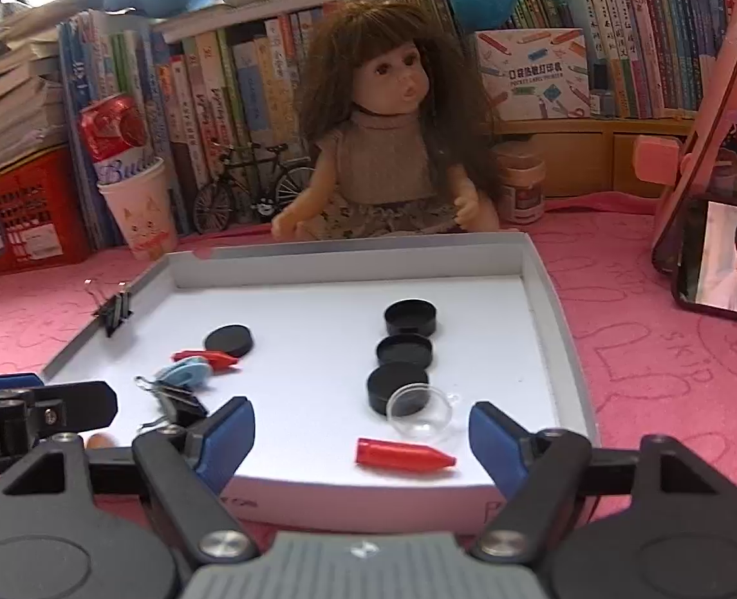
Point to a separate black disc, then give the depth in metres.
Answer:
(229, 340), 0.308 metres

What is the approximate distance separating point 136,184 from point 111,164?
35 millimetres

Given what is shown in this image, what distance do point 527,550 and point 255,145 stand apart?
534mm

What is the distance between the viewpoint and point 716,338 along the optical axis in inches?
9.96

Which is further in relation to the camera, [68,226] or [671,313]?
[68,226]

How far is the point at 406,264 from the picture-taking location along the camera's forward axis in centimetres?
36.5

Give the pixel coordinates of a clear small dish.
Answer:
[419,408]

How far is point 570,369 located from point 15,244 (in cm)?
67.8

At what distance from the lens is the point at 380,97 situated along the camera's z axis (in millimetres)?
375

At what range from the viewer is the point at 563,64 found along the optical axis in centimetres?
42.6

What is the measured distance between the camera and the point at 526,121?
17.84 inches

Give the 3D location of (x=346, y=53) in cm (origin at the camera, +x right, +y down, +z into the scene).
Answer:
(-1.7, -19.6, 34.7)

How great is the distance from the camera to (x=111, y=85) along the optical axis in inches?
18.27

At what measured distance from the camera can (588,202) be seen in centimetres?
46.0

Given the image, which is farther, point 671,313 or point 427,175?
point 427,175

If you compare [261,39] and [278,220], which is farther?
[261,39]

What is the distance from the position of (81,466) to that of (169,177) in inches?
20.66

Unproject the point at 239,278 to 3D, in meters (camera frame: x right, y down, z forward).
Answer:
(-0.108, -0.018, 0.392)

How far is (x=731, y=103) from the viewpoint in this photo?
235 mm

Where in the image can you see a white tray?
(562, 332)
